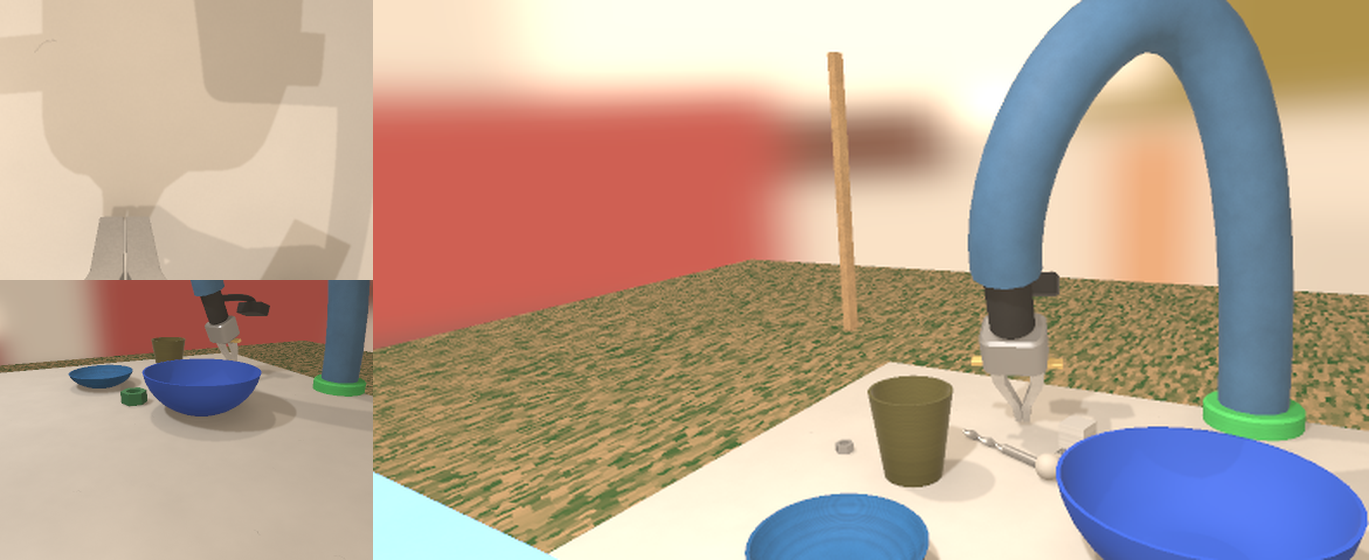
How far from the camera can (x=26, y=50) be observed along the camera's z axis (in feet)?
0.379

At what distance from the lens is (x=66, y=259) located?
12.8 centimetres

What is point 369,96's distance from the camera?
0.445 ft

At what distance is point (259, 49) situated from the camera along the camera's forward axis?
0.127 meters

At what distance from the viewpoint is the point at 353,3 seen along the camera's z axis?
0.130 metres

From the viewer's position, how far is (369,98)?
0.446 ft

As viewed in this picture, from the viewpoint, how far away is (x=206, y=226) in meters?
0.133

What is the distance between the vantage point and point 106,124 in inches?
4.84

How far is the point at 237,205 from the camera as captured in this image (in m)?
0.134
